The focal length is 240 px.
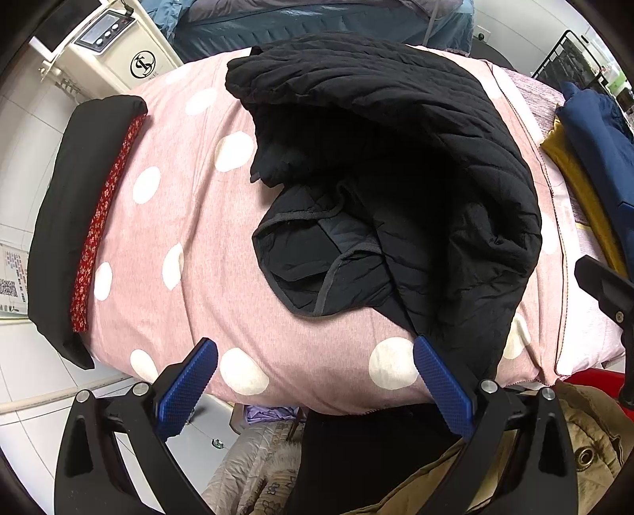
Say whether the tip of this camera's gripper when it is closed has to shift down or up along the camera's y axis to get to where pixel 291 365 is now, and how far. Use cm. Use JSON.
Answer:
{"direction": "down", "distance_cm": 8.4}

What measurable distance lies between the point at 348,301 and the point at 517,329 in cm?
24.6

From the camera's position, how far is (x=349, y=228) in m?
0.26

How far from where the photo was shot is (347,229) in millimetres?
261

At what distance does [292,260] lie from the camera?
267mm

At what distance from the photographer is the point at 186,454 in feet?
1.84

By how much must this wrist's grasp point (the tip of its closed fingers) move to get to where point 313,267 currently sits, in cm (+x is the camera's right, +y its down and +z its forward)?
(-0.3, -3.3, 12.9)

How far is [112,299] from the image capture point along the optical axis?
0.996 ft

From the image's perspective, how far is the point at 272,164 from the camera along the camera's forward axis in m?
0.25

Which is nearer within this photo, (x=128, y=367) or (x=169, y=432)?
(x=169, y=432)

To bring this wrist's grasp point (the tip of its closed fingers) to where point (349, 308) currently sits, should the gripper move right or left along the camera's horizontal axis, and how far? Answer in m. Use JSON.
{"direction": "right", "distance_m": 0.036}

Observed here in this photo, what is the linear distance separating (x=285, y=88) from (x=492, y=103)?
247 mm

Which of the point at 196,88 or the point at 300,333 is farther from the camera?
the point at 196,88

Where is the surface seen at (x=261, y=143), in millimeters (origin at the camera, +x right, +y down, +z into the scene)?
(-62, -139, 249)

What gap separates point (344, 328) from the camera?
0.893ft

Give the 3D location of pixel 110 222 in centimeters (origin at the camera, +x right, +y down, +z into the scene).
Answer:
(-38.3, -8.1, 32.7)

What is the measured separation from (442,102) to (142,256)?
1.351 ft

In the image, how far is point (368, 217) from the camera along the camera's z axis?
25.6cm

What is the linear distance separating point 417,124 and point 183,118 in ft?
1.34

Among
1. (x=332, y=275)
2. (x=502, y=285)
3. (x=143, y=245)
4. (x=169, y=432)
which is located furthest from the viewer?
(x=143, y=245)

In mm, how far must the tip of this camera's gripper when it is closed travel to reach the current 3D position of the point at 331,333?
149

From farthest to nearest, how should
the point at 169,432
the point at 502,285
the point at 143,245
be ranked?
1. the point at 143,245
2. the point at 502,285
3. the point at 169,432

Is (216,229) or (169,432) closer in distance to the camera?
(169,432)

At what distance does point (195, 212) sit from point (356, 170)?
223mm

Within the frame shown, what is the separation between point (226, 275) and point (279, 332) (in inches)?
3.80

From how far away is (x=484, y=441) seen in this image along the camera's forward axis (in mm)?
38

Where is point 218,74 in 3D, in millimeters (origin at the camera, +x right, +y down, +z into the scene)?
(-198, -387, 350)
